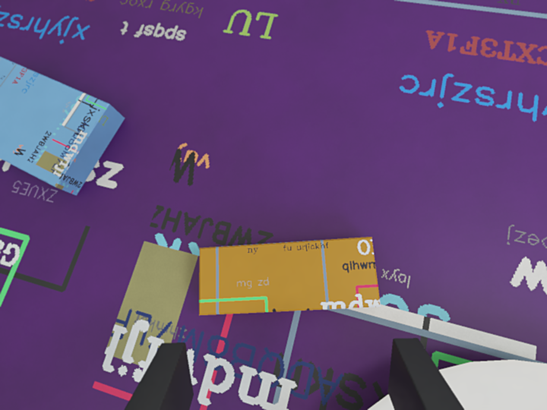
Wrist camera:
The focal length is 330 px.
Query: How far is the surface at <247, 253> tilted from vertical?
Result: 90 deg
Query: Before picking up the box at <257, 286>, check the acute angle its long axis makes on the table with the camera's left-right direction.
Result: 3 deg
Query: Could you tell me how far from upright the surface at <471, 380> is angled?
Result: 63 deg
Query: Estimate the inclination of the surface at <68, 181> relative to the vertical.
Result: 0 deg
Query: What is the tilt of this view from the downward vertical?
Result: 16 deg
